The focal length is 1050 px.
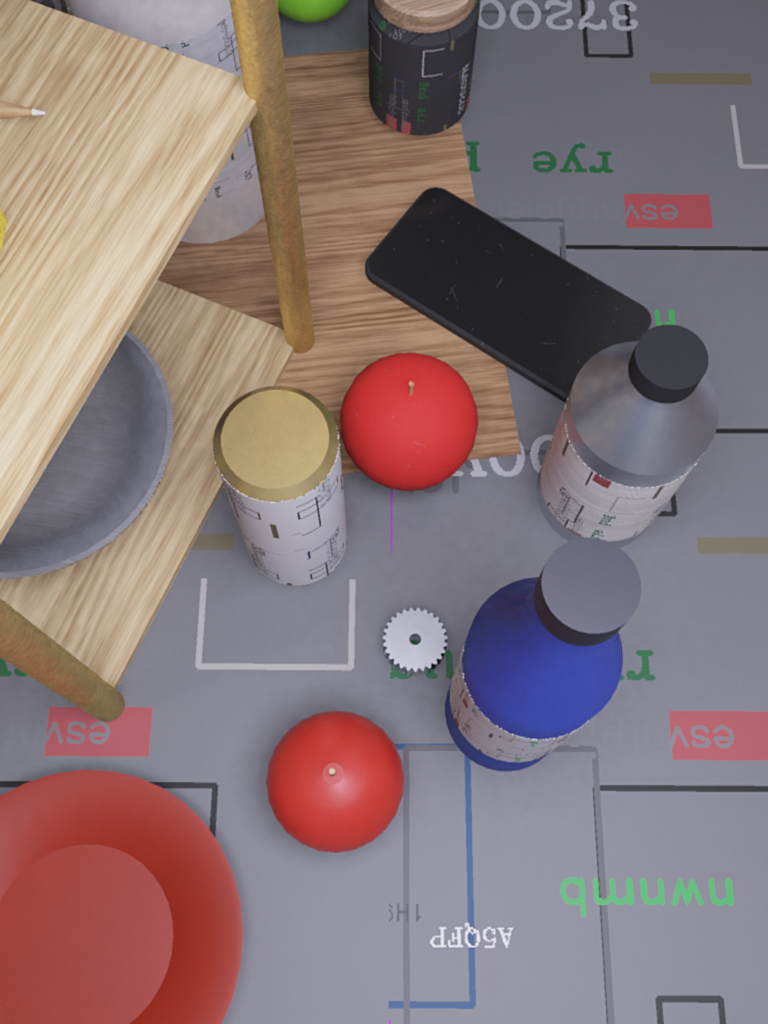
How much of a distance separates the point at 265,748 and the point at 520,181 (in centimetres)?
37.0

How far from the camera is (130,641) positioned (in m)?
0.538

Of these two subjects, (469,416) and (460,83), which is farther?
(460,83)

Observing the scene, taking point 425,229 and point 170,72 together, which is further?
point 425,229

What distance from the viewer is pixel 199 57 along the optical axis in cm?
49.5

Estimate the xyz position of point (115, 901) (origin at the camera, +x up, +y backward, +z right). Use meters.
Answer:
(-0.184, -0.497, -0.127)

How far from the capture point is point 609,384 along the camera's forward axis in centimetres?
45.5

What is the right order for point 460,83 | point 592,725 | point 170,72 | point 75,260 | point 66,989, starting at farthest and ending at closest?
point 460,83, point 592,725, point 66,989, point 170,72, point 75,260

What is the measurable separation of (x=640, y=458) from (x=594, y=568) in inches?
6.03

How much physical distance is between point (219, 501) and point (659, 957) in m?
0.316

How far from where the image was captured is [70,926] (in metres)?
0.493

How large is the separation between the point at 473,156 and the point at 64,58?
298mm

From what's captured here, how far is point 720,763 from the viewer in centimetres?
52.5

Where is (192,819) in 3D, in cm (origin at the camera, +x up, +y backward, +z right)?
(-14.6, -50.0, -9.1)

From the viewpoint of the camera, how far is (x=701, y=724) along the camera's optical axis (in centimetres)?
53.2

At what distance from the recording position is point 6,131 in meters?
0.405

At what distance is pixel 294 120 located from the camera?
65.8cm
